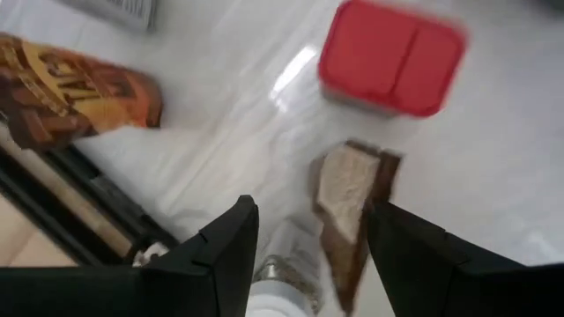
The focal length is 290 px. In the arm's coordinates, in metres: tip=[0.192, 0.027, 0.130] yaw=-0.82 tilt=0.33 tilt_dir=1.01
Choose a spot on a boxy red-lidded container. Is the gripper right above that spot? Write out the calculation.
Boxy red-lidded container: pixel (392, 54)
Spot straight below the gripper: (311, 181)
Error right in the picture ~ 0.038 m
Error up in the picture ~ 0.069 m
Picture right, in the arm's axes = (cos(yaw), sin(yaw)) = (cos(-0.82), sin(-0.82)) = (0.682, -0.731)
Picture up, in the arm's axes = (-sin(yaw), cos(yaw)) = (0.731, 0.682)
Move = error right * picture right + error up * picture up = 0.038 * (0.682, -0.731) + 0.069 * (0.731, 0.682) = (0.076, 0.019) m
Goal = tip + move = (0.192, 0.027) + (0.076, 0.019) = (0.268, 0.046) m
Length of the move = sqrt(0.076**2 + 0.019**2) = 0.078 m
Lined up (within 0.02 m)? 0.078 >= 0.02, so no
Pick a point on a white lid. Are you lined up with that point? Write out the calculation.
White lid: pixel (277, 300)
Spot straight below the gripper: (311, 181)
Error right in the picture ~ -0.015 m
Error up in the picture ~ -0.039 m
Picture right, in the arm's axes = (cos(yaw), sin(yaw)) = (cos(-0.82), sin(-0.82)) = (0.682, -0.731)
Picture up, in the arm's axes = (-sin(yaw), cos(yaw)) = (0.731, 0.682)
Move = error right * picture right + error up * picture up = -0.015 * (0.682, -0.731) + (-0.039) * (0.731, 0.682) = (-0.039, -0.016) m
Goal = tip + move = (0.192, 0.027) + (-0.039, -0.016) = (0.153, 0.011) m
Length of the move = sqrt((-0.039)**2 + (-0.016)**2) = 0.042 m
Lined up (within 0.02 m)? 0.042 >= 0.02, so no
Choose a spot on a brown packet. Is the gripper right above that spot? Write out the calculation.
Brown packet: pixel (104, 102)
Spot straight below the gripper: (311, 181)
Error right in the picture ~ -0.126 m
Error up in the picture ~ 0.055 m
Picture right, in the arm's axes = (cos(yaw), sin(yaw)) = (cos(-0.82), sin(-0.82)) = (0.682, -0.731)
Picture up, in the arm's axes = (-sin(yaw), cos(yaw)) = (0.731, 0.682)
Move = error right * picture right + error up * picture up = -0.126 * (0.682, -0.731) + 0.055 * (0.731, 0.682) = (-0.046, 0.130) m
Goal = tip + move = (0.192, 0.027) + (-0.046, 0.130) = (0.146, 0.157) m
Length of the move = sqrt((-0.046)**2 + 0.130**2) = 0.138 m
Lined up (within 0.02 m)? 0.138 >= 0.02, so no
